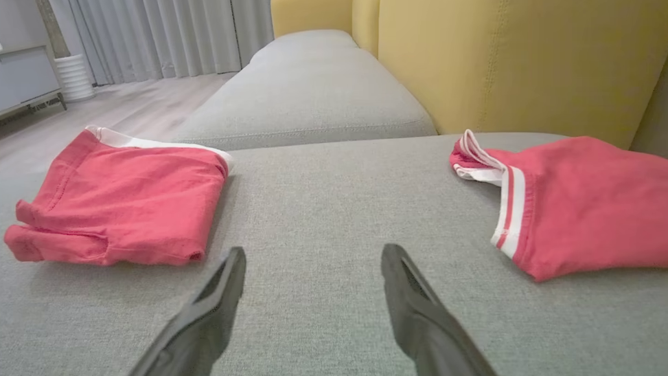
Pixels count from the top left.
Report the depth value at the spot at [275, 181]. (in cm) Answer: 35.0 cm
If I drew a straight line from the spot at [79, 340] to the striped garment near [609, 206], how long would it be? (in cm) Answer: 37.2 cm
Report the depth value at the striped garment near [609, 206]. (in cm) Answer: 25.4 cm
